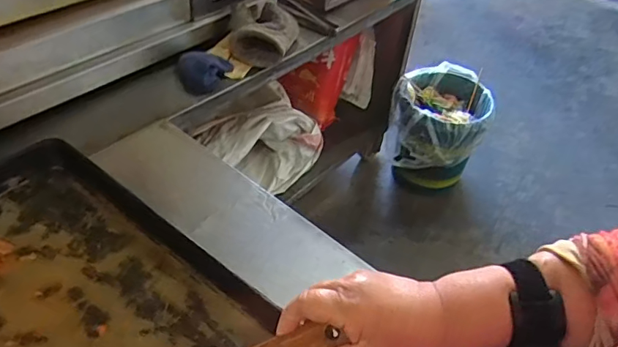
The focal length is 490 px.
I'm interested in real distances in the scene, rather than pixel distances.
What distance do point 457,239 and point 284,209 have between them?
106.2cm

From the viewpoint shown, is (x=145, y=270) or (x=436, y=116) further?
(x=436, y=116)

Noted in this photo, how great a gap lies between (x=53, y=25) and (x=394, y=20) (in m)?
1.06

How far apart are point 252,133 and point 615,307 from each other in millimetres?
1057

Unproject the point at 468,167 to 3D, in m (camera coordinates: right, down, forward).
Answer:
(0.642, -0.025, 1.975)

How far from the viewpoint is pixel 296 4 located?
4.179 feet

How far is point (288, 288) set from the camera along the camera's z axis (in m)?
0.67

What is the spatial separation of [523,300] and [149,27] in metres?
0.93

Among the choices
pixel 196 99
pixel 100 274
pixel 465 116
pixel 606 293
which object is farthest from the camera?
pixel 465 116

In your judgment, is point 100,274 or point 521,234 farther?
point 521,234

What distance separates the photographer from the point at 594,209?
6.033 feet

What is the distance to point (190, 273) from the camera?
65.2 centimetres

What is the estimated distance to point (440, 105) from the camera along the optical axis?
1.77 meters

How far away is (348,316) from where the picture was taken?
1.172ft

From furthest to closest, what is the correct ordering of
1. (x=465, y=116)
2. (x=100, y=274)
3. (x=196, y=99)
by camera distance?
1. (x=465, y=116)
2. (x=196, y=99)
3. (x=100, y=274)

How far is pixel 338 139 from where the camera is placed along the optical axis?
1849mm

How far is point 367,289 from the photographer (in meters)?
0.36

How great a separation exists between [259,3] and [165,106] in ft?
1.12

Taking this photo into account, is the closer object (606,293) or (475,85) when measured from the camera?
(606,293)

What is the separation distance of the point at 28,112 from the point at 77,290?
1.363 feet

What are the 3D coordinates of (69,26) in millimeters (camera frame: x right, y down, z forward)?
(-433, -266, 891)

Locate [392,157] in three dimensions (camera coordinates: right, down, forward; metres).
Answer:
(0.289, -0.055, 1.713)

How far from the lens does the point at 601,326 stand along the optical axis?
1.115ft
